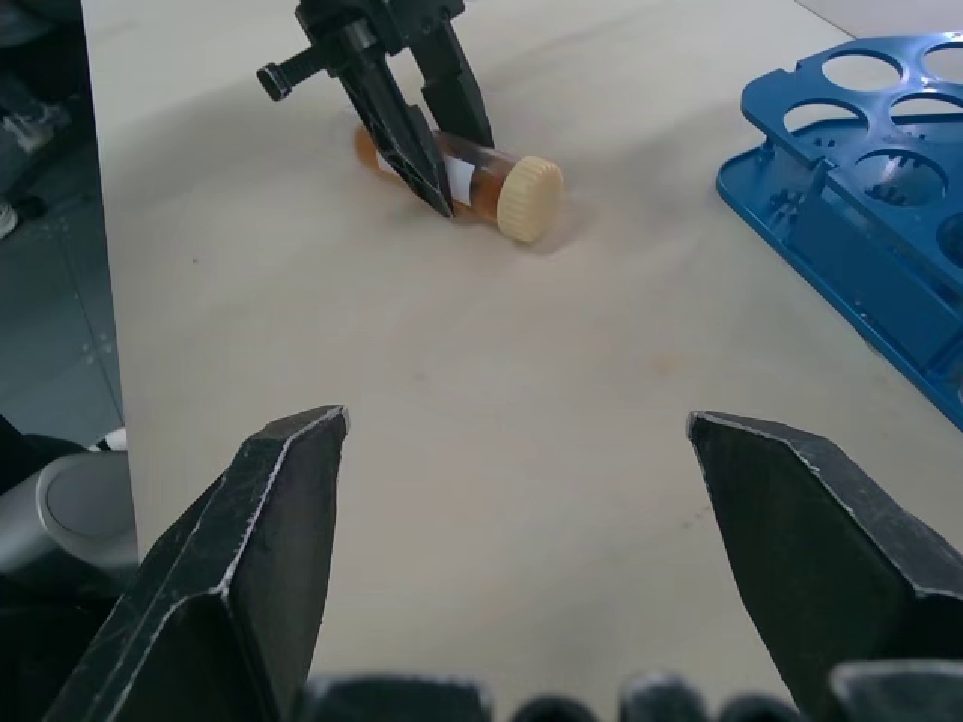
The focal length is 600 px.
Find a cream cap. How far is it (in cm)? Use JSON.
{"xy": [533, 188], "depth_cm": 24.3}
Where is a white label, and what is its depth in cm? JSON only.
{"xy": [459, 172], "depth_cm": 25.7}
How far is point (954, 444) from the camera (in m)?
0.201
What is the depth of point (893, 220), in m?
0.192
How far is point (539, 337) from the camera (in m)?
0.238
